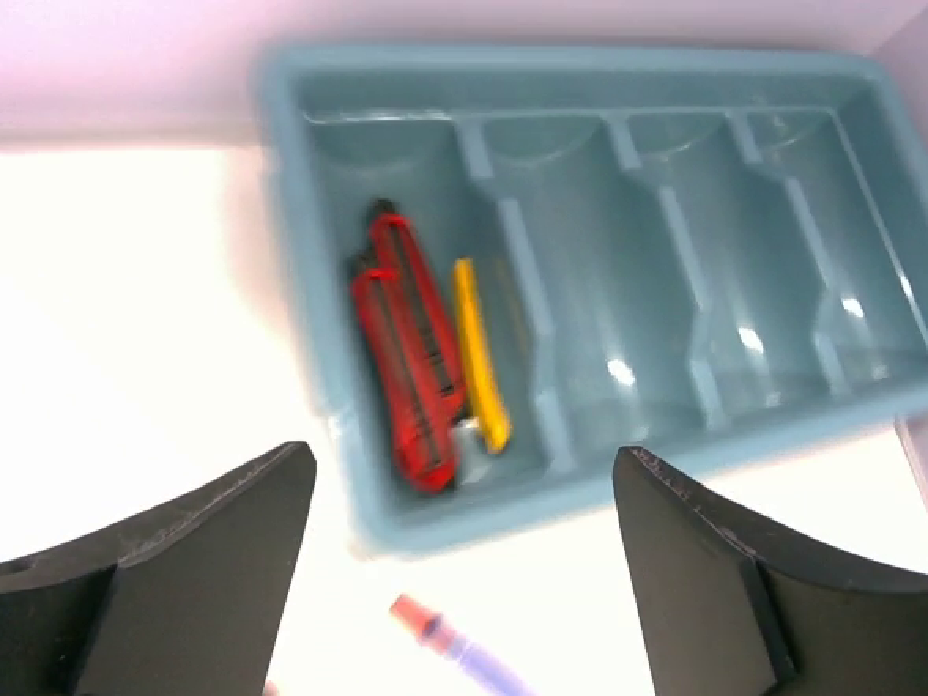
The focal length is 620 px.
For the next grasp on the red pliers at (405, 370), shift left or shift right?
left
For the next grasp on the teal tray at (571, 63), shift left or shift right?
right
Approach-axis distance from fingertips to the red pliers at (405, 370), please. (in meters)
about 0.167 m
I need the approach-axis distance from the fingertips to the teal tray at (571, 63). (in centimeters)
about 35.4 cm
